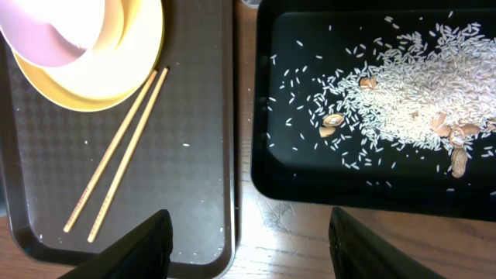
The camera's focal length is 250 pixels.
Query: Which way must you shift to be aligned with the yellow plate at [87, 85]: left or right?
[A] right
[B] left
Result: B
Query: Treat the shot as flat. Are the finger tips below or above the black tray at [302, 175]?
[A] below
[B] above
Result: A
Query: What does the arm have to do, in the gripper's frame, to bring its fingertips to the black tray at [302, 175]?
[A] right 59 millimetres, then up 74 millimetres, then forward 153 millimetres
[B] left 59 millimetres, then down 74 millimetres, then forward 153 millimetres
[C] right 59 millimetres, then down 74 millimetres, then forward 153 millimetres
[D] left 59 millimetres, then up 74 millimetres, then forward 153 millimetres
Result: C
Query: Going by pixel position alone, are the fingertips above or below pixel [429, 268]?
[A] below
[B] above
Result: B
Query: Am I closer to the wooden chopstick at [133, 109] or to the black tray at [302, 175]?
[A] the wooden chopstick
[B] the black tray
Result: B
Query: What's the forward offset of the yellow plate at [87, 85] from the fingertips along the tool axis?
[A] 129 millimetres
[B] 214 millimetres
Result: B
